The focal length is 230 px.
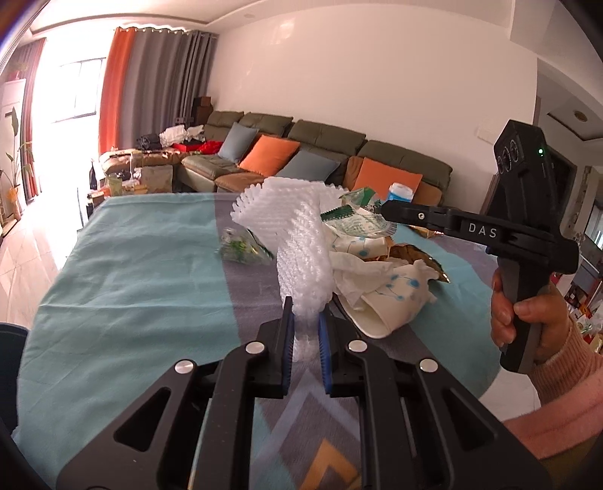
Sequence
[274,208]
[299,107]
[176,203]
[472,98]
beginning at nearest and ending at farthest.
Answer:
[274,208]
[176,203]
[472,98]
[299,107]

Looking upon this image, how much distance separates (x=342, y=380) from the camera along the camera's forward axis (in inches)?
2.74

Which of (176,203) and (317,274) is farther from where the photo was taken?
(176,203)

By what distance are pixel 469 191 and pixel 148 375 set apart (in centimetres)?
202.5

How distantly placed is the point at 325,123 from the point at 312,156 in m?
0.51

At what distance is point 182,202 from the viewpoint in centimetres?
32.8

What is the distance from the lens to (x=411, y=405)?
61 mm

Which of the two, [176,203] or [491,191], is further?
[491,191]

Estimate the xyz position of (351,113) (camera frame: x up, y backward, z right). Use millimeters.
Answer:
(1158, -1821, 423)

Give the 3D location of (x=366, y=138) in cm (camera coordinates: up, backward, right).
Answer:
(89.3, -180.5, 53.9)

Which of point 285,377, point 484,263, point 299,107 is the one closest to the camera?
point 285,377

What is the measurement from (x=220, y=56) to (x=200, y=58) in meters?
0.33

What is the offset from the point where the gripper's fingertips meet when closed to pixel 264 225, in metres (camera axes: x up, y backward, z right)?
(0.046, -0.023, -0.027)

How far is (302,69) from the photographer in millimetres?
1955

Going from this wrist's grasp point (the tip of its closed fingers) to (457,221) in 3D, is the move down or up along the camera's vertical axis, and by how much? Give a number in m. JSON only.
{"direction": "up", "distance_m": 0.050}

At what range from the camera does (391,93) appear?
1.57 metres

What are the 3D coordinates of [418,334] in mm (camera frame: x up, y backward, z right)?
(-106, -228, 131)

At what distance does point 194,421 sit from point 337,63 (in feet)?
8.13

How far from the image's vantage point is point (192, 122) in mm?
2885

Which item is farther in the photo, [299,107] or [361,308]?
[299,107]

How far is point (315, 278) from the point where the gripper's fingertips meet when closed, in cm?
2.2

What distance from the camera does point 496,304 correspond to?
0.15 meters

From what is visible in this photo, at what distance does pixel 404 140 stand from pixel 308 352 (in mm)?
1953

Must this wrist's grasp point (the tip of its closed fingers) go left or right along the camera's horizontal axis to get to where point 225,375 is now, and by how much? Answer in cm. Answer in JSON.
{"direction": "left", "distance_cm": 2.6}

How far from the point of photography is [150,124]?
255.7 cm

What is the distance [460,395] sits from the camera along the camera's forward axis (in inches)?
1.97

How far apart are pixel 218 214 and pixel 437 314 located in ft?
1.12
